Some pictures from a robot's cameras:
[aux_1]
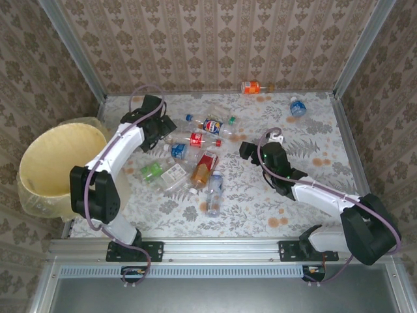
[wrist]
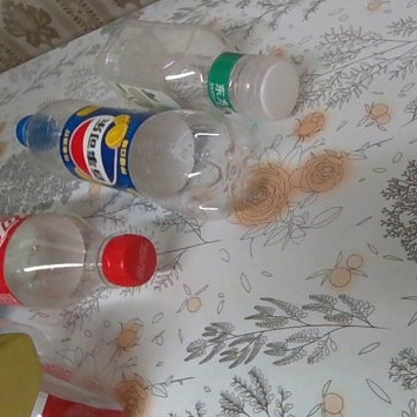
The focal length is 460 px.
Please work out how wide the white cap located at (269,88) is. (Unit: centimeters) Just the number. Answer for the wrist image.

4.2

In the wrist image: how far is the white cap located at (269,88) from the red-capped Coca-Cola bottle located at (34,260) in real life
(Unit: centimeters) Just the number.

17.6

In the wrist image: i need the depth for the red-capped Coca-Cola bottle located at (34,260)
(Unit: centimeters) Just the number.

27.6

